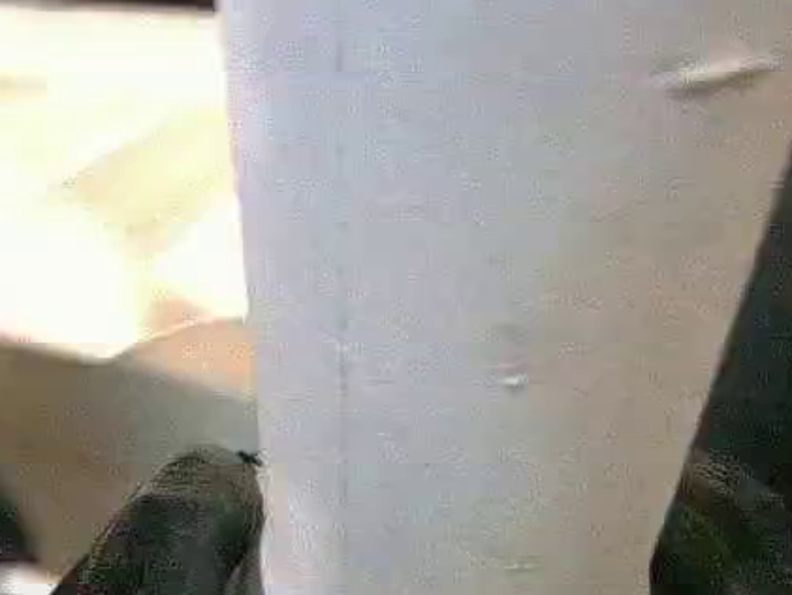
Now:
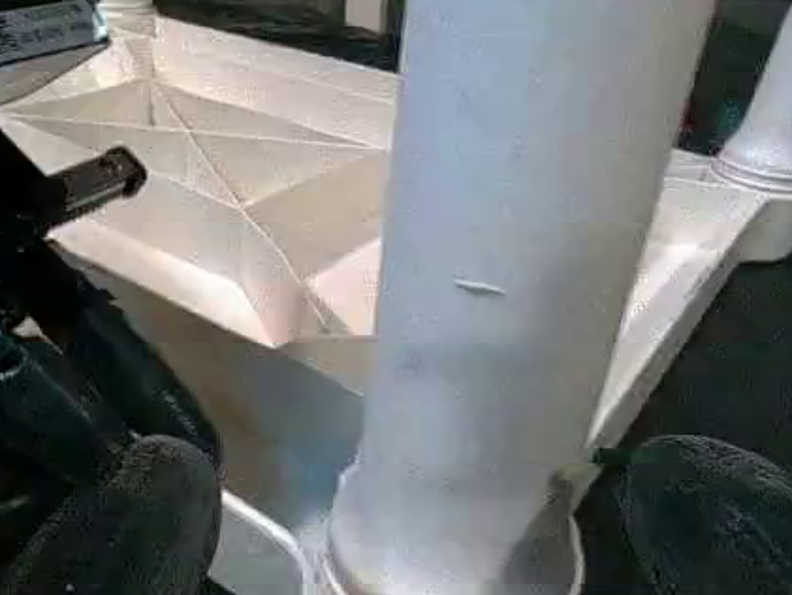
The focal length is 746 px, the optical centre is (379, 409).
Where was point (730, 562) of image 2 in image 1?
on the gripper
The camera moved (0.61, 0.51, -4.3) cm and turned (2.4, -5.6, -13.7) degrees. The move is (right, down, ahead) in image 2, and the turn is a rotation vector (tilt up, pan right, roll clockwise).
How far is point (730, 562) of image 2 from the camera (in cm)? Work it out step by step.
In image 1: it moves with the camera, so can't triangulate
Depth by eye ≈ 7.8 cm
